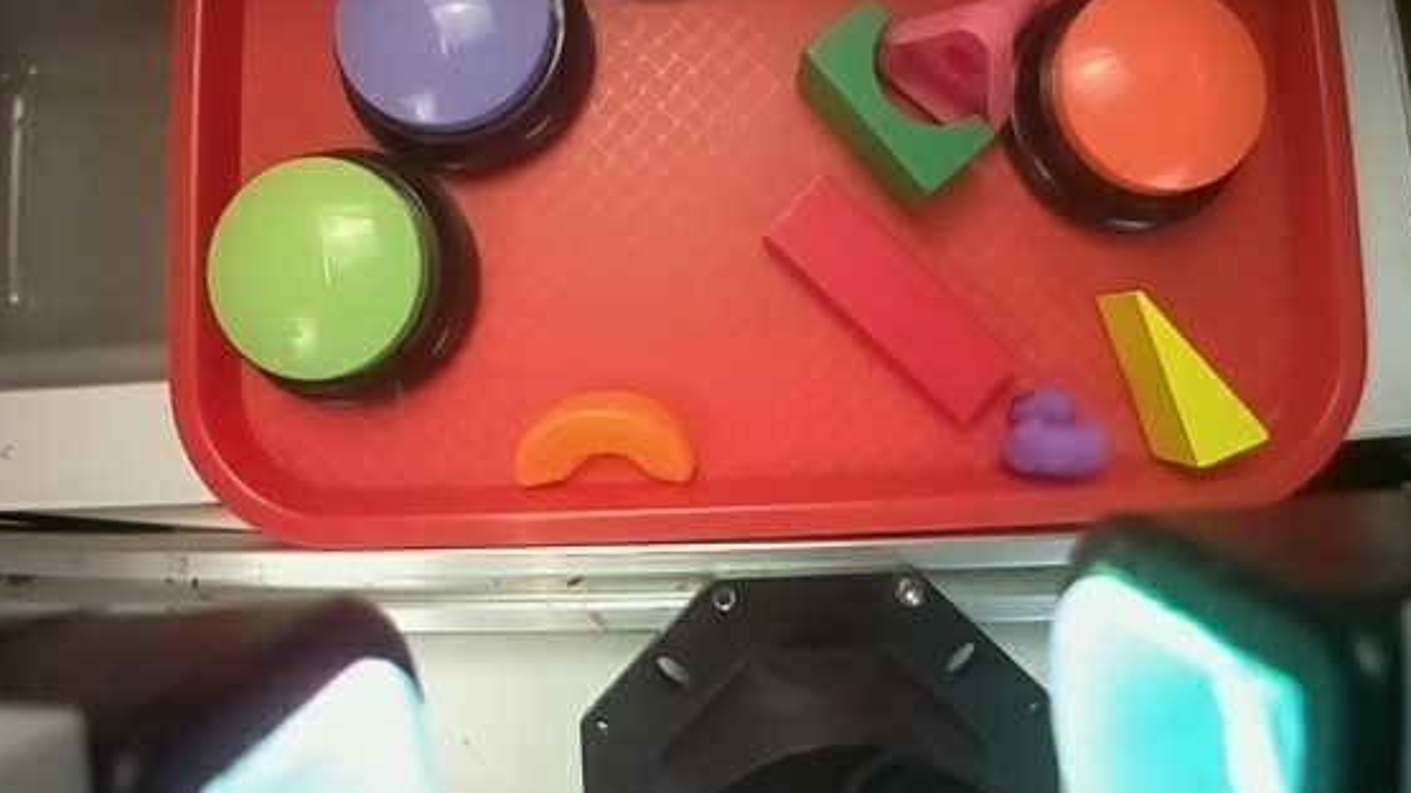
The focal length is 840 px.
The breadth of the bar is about 3 centimeters.
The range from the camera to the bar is 28 centimeters.
